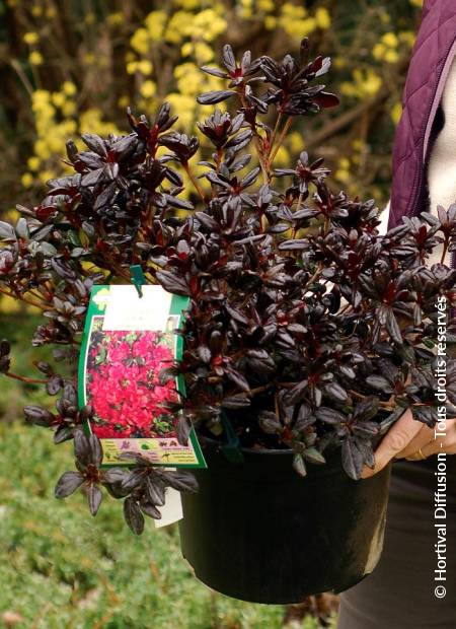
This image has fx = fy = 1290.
What's the distance between the black plastic pot @ [281, 526] and the plant label tag @ [135, 374] (feet)?
Answer: I'd say 0.8 feet.
Q: distance between the spot at [300, 340] and the spot at [314, 102] (feet)?
Answer: Approximately 0.9 feet.
how far away is the black plastic pot @ [281, 526] from the camera in this shot
I need it in feet.
Answer: 4.2 feet.
Looking at this photo, what's the depth of the plant label tag @ [135, 374] (feet)?
Answer: I'd say 3.9 feet.
Could you estimate how far the spot at [86, 214] is from the camera (feet)?
Answer: Roughly 4.2 feet from the viewpoint.
Find the distance between the spot at [118, 472] and the camera. I need it in feet.
Answer: I'd estimate 4.0 feet.
What's the z-distance of the spot at [314, 102] from the camera (feet)?
Answer: Maybe 4.5 feet.
Estimate the true distance between the spot at [86, 214] and the spot at [118, 472]. I need it in feet.
Answer: The distance is about 0.9 feet.
